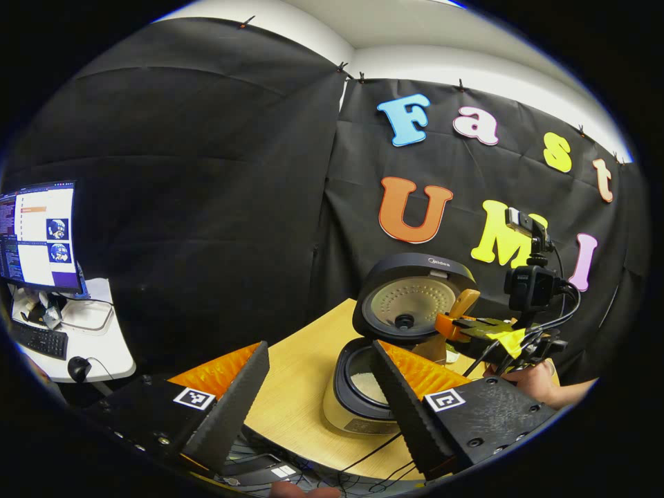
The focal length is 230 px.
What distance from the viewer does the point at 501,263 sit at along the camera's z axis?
2.444ft

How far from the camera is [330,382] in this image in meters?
0.33

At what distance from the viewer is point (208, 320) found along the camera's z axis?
75.5cm

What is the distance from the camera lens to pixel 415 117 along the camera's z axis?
0.85 metres

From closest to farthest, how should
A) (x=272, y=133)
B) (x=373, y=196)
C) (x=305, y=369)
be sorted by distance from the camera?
(x=305, y=369)
(x=272, y=133)
(x=373, y=196)

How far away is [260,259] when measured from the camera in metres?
0.89

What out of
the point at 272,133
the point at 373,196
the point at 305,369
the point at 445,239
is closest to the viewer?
the point at 305,369

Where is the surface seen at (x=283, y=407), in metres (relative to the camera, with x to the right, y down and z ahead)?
(-0.098, 0.372, 0.337)

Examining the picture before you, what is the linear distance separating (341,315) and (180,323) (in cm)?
62.7

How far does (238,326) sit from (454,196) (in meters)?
1.16

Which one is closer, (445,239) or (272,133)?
(272,133)

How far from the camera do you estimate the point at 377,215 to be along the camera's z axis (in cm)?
97.6

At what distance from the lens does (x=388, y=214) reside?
955mm

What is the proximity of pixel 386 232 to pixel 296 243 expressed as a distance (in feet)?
1.36

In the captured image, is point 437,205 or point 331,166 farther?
point 331,166

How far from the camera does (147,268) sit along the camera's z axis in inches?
20.84

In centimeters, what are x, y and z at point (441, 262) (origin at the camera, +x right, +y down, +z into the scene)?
(17.2, 2.4, 31.5)

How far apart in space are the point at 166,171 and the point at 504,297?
54.15 inches

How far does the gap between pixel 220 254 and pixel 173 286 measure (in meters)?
0.23

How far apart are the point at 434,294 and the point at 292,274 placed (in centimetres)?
79.2

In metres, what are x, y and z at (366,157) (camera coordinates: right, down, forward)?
(0.166, -0.503, 0.974)

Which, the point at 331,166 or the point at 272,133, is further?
the point at 331,166

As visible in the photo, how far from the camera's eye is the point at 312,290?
116.1cm
